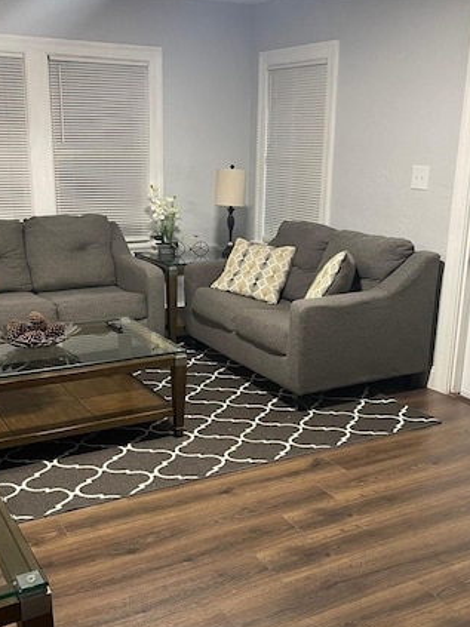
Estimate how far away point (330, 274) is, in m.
4.21
